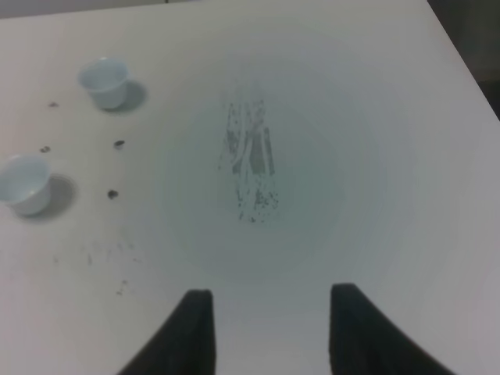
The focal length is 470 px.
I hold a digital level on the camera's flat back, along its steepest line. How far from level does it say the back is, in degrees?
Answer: 39
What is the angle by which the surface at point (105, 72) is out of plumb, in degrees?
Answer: 39
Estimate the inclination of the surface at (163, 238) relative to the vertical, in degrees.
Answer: 90
